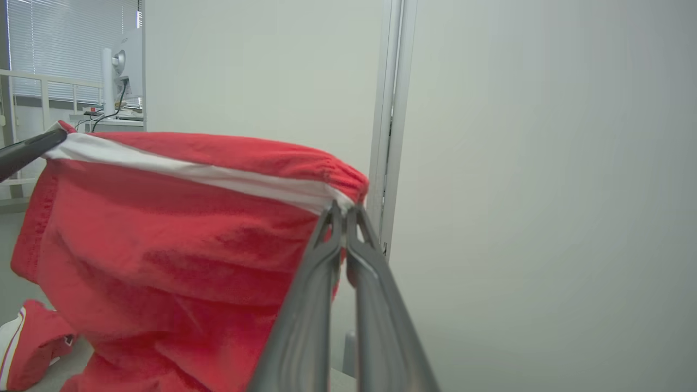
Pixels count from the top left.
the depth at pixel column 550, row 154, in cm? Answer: 47.6 cm
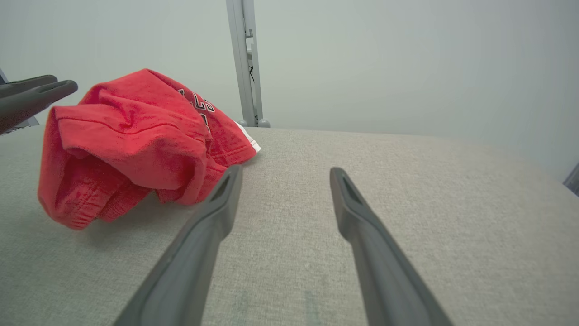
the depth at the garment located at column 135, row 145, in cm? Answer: 14.9 cm
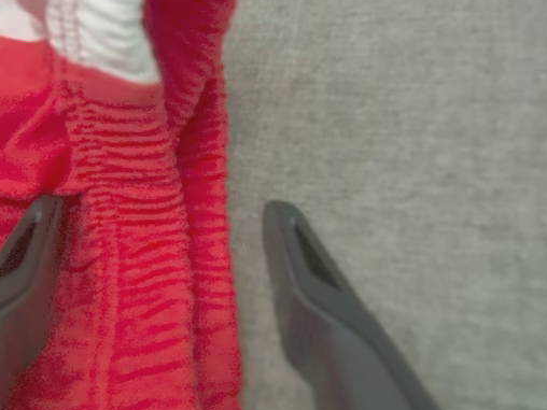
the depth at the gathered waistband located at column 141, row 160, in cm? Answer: 8.7 cm
